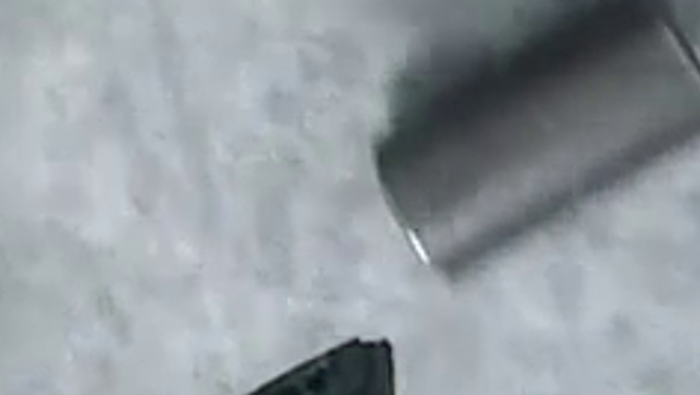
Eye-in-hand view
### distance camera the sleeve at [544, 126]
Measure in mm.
around 134 mm

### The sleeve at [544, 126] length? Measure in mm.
around 35 mm

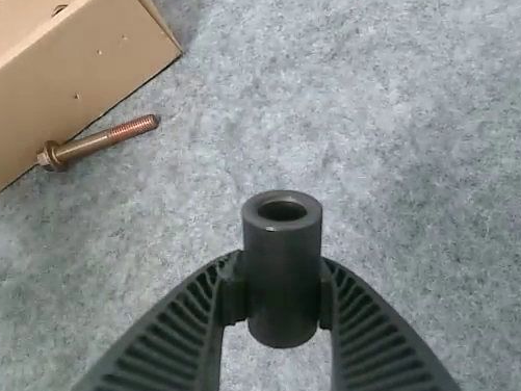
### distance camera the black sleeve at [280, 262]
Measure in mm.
around 112 mm

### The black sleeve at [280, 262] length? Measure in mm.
around 42 mm

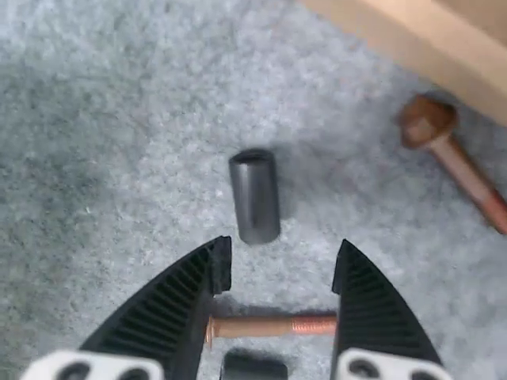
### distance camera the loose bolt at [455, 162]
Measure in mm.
around 134 mm

